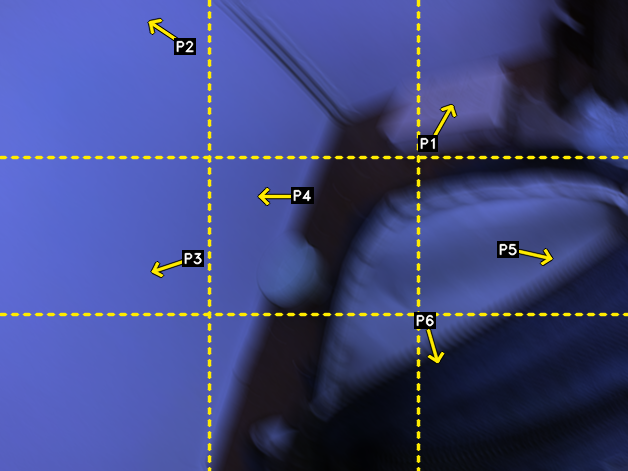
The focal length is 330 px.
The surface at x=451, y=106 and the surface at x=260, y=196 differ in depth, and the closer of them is the surface at x=451, y=106.
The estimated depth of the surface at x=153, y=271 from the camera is 49.2 centimetres.
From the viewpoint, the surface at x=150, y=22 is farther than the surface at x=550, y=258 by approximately 32.5 centimetres.
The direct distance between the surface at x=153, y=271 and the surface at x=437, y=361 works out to 50.6 centimetres.
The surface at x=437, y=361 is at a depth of 9.3 centimetres.
